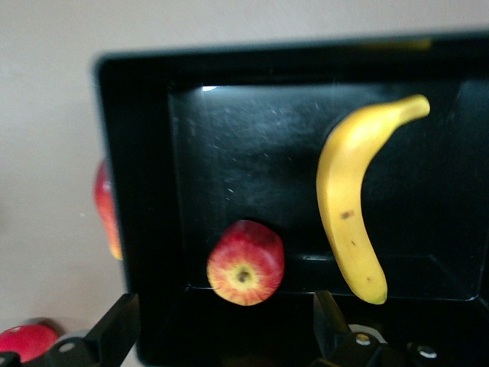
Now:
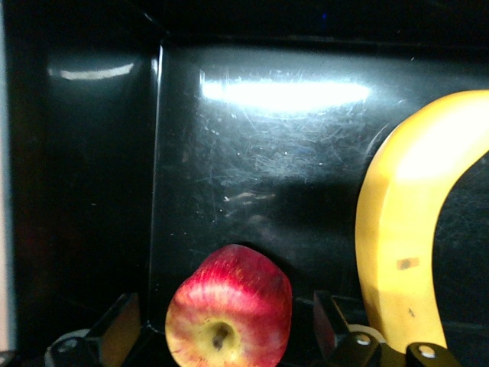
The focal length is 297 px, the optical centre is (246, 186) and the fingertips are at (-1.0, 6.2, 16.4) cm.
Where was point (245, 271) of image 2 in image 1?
[252, 235]
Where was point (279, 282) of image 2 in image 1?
[273, 238]
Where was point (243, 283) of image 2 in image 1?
[252, 242]
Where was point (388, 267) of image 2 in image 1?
[336, 218]
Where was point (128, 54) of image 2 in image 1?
[150, 103]
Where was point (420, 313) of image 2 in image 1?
[359, 243]
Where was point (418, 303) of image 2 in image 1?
[357, 238]
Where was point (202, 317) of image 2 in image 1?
[231, 265]
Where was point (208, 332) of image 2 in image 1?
[236, 273]
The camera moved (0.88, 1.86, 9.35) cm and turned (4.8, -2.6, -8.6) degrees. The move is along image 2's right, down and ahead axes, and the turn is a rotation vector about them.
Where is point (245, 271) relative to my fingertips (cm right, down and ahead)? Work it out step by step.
Same point in image 1: (252, 235)
Lens distortion: small
With the camera's turn undone = (252, 235) rotated by (-4.8, 2.6, 8.6) degrees = (256, 262)
Disparity in x = 256 - 245 = 11 px
Pixels from centre = 256 - 246 = 10 px
Depth = (focal length * move right - pixels from centre * move ahead) / disparity = (297 * 0.88 - 10 * 9.35) / 11 = (261.36 - 93.5) / 11 = 167.86 / 11 = 15.3 cm
Right of the camera = (x - centre x) * depth / focal length = (245 - 246) * 15.3 / 297 = -0.1 cm
Down from the camera = (y - centre y) * depth / focal length = (271 - 186) * 15.3 / 297 = 4.4 cm
From the fingertips = (right, down, depth) - fingertips = (-0.1, 4.4, 15.3) - (-1.0, 6.2, 16.4) = (0.9, -1.8, -1.1) cm
Would the fingertips close on that exact spot? no
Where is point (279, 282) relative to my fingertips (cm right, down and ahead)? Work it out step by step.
Same point in image 1: (273, 238)
Lens distortion: small, but the point shifts too little to triangulate reliably
Estimated depth ~ 16.8 cm
Right of the camera = (x - centre x) * depth / focal length = (279 - 246) * 16.8 / 297 = 1.9 cm
Down from the camera = (y - centre y) * depth / focal length = (282 - 186) * 16.8 / 297 = 5.4 cm
From the fingertips = (right, down, depth) - fingertips = (1.9, 5.4, 16.8) - (-1.0, 6.2, 16.4) = (2.9, -0.8, 0.4) cm
Would the fingertips close on that exact spot? maybe
